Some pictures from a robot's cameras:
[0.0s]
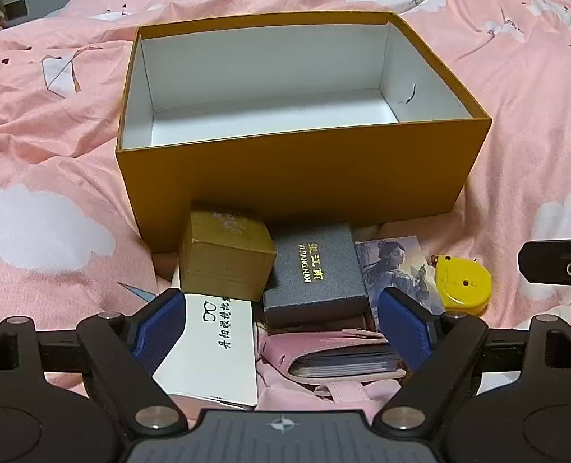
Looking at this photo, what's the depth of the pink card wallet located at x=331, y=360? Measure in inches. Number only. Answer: 11.0
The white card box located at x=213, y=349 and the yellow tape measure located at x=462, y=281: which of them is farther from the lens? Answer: yellow tape measure
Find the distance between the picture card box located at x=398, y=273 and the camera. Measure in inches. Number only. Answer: 12.2
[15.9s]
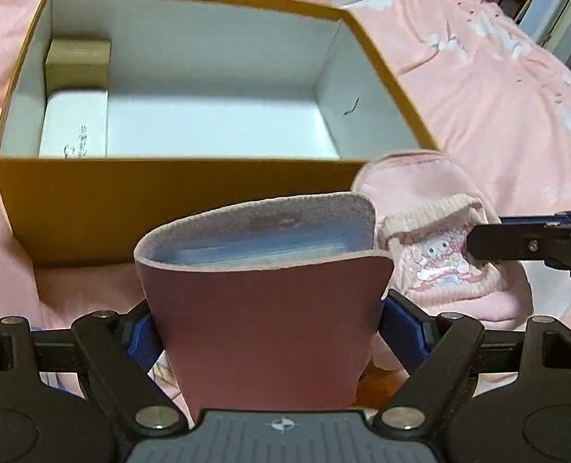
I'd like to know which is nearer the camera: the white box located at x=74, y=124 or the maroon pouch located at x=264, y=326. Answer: maroon pouch
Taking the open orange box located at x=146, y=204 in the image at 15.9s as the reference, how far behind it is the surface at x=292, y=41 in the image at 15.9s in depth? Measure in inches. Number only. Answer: 6.6
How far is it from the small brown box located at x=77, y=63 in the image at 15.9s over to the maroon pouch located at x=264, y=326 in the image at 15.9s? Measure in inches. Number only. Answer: 12.2
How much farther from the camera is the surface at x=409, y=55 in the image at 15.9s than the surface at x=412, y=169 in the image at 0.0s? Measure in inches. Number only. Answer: 10.9
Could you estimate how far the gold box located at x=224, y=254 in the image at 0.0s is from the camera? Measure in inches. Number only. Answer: 10.9
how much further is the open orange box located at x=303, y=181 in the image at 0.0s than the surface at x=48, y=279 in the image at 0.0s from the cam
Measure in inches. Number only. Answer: 4.4
